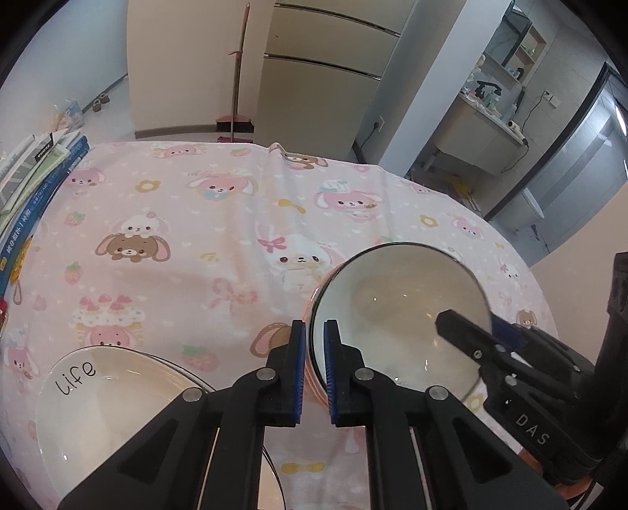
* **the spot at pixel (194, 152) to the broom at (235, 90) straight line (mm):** 1061
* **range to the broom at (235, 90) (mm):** 980
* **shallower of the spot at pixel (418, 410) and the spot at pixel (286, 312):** spot at pixel (418, 410)
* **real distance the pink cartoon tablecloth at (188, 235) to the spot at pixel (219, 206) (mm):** 49
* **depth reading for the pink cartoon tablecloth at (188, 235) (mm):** 221
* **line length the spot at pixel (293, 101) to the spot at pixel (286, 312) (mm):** 1031
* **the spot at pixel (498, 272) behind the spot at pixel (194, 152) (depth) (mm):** 47
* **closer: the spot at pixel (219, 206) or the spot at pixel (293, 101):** spot at pixel (219, 206)
